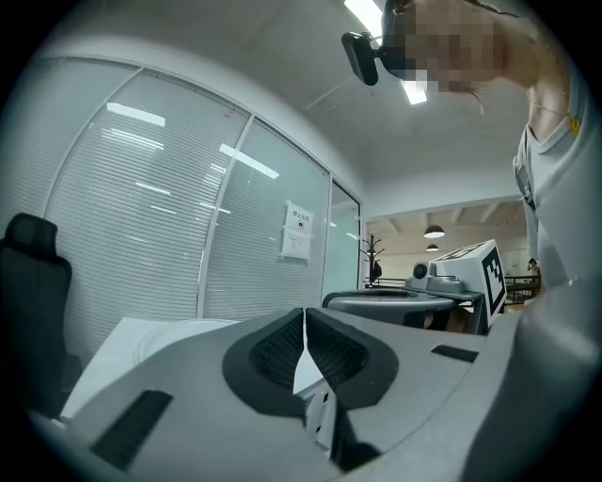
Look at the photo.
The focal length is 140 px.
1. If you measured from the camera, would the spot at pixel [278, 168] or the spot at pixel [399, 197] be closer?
spot at pixel [278, 168]
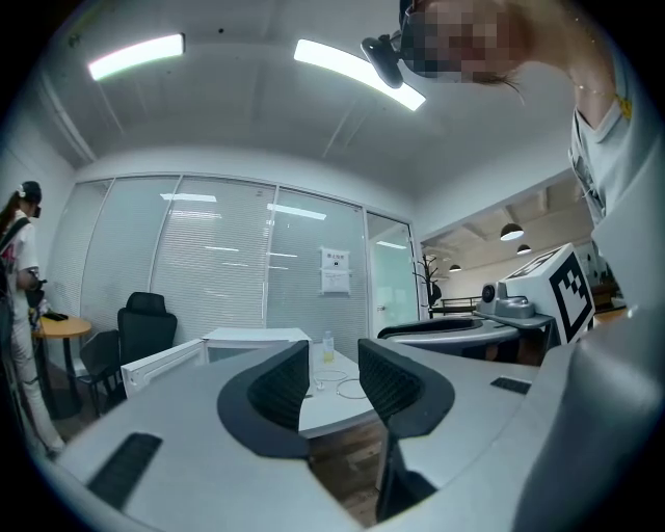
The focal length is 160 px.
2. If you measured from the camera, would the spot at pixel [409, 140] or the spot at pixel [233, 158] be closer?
spot at pixel [233, 158]
